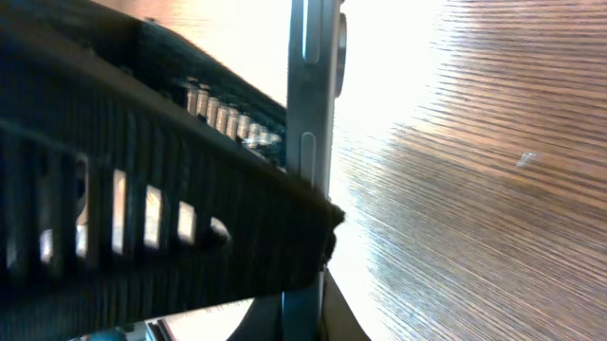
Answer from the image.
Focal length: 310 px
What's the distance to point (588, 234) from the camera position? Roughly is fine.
11 centimeters.
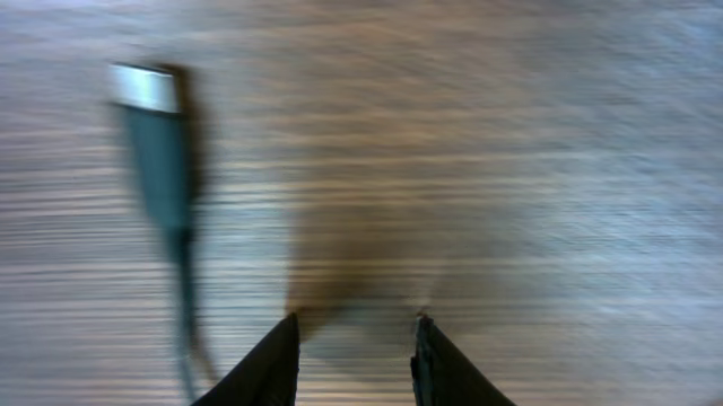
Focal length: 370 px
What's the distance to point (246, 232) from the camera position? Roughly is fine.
8 centimeters.
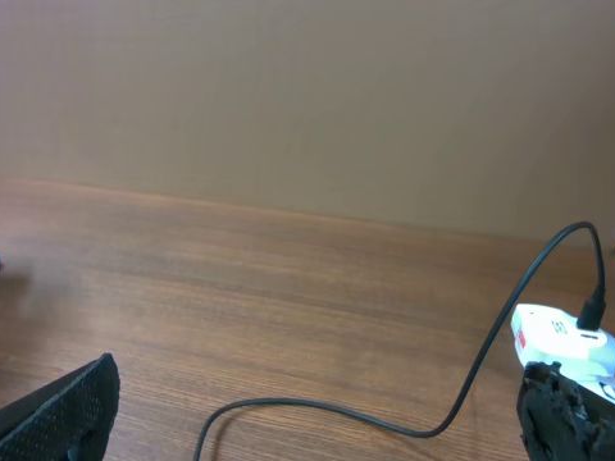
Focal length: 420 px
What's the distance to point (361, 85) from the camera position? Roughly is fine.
54 centimeters.
